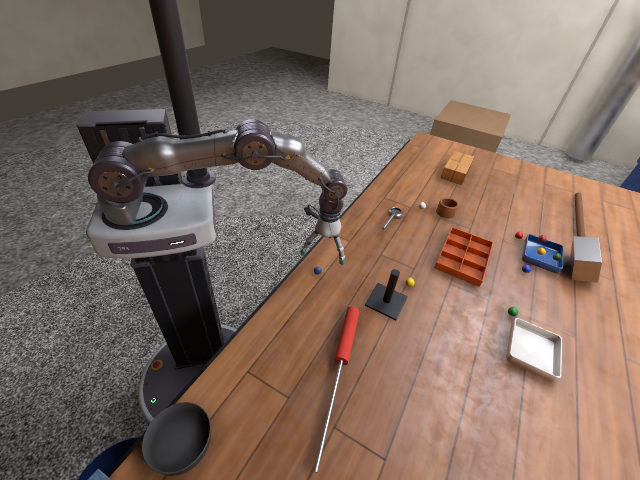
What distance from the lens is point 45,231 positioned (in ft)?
7.88

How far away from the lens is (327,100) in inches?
187.79

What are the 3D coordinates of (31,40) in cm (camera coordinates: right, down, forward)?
(-376.1, -260.1, 432.0)

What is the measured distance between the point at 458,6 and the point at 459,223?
3687 mm

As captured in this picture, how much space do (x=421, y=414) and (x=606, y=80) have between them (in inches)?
173.11

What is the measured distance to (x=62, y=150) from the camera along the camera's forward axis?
10.682 feet

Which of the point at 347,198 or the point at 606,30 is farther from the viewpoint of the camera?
the point at 606,30

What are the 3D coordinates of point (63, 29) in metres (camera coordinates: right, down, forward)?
(-3.535, -2.901, 4.567)

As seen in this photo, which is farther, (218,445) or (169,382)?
(169,382)

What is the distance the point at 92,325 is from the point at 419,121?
13.728ft

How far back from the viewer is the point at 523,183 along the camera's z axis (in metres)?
1.57

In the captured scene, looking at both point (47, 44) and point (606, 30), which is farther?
point (47, 44)

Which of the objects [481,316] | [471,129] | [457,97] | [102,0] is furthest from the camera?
[102,0]

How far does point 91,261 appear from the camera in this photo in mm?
2218

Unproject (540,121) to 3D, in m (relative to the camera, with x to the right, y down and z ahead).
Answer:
(2.636, -1.416, 3.961)

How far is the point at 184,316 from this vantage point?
126.2 centimetres

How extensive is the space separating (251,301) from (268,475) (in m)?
1.45

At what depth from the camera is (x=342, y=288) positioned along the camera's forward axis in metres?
1.02

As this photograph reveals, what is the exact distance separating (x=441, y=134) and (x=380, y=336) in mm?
2984

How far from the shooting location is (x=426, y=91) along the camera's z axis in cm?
440.8

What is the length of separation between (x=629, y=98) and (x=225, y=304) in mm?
4271

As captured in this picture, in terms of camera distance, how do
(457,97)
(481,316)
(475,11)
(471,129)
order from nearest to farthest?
(481,316) < (471,129) < (475,11) < (457,97)

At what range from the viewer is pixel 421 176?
155.9 centimetres
